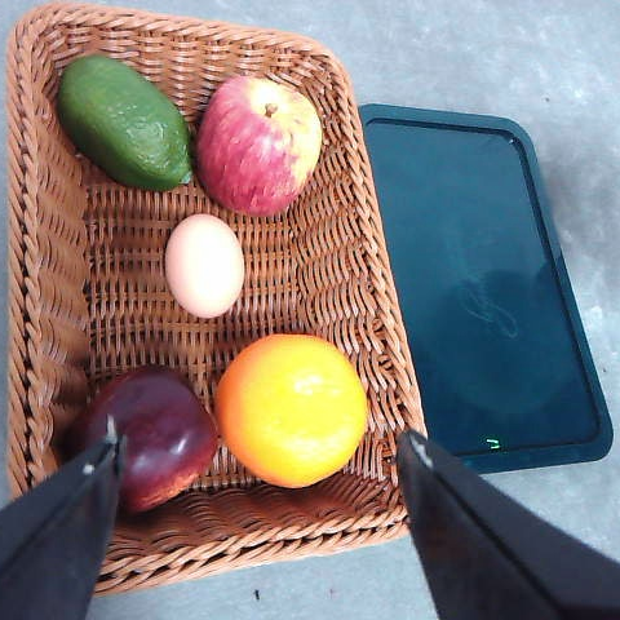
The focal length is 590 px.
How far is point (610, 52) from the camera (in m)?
0.571
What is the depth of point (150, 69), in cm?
35.2
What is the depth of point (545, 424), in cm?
40.2
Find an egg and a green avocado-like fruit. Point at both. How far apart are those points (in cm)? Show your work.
Egg: at (203, 255), depth ≈ 31.4 cm
Green avocado-like fruit: at (116, 116), depth ≈ 31.1 cm
Difference across the image ≈ 8.5 cm
Depth difference = 31.4 - 31.1 = 0.3 cm
Distance = sqrt(difference across the image^2 + depth difference^2) = sqrt(8.5^2 + 0.3^2) = 8.5 cm
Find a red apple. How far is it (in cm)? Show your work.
Position in the image: (260, 132)
Edge pixels: (234, 210), (279, 85)
Size in pixels = sqrt((279 - 234)^2 + (210 - 85)^2) = 133 px
Actual size ≈ 7.5 cm
Depth = focal length * actual size / size in pixels = 590 * 7.5 / 133 = 33.3 cm
